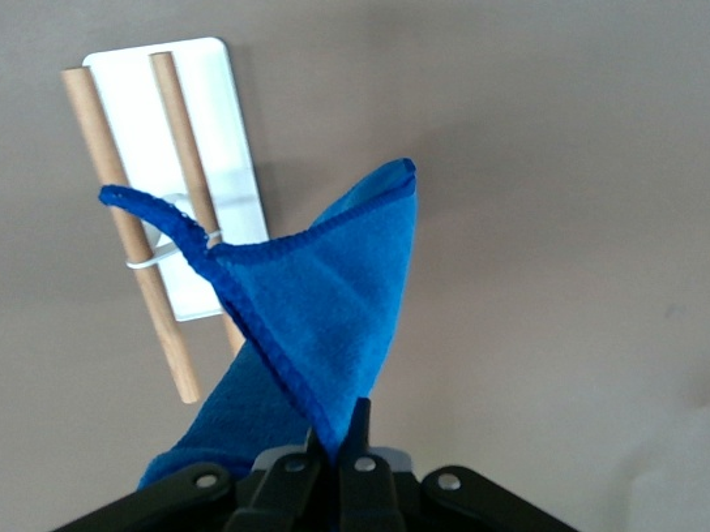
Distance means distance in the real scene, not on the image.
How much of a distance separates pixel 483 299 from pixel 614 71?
0.252 metres

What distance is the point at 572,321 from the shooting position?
1.861 ft

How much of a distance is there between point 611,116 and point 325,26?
0.916 feet

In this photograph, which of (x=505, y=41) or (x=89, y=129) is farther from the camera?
(x=505, y=41)

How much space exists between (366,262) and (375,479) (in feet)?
0.246

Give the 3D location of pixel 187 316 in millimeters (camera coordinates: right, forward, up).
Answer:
(-159, 486, -48)

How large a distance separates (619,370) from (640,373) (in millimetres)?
33

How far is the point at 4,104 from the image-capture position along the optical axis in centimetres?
39.1

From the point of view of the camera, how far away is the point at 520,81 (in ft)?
1.440

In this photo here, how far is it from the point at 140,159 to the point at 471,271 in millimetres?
327

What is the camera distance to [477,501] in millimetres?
104

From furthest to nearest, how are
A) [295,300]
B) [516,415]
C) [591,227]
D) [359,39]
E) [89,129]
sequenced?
[516,415], [591,227], [359,39], [89,129], [295,300]

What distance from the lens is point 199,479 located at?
11.3 centimetres

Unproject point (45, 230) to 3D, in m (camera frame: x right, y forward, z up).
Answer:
(-0.264, 0.437, 0.031)

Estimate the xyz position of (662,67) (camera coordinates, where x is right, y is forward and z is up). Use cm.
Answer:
(28.5, 45.2, 18.5)

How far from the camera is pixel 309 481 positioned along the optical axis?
0.375 feet

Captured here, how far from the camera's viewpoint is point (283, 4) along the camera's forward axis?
1.270 ft

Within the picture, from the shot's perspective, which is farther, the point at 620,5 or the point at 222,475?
the point at 620,5

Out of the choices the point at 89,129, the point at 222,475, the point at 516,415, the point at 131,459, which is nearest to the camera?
the point at 222,475

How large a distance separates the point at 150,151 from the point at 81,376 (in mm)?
240

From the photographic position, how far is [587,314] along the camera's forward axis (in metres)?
0.567

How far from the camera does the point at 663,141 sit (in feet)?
1.591

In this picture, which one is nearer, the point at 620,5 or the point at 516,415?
the point at 620,5
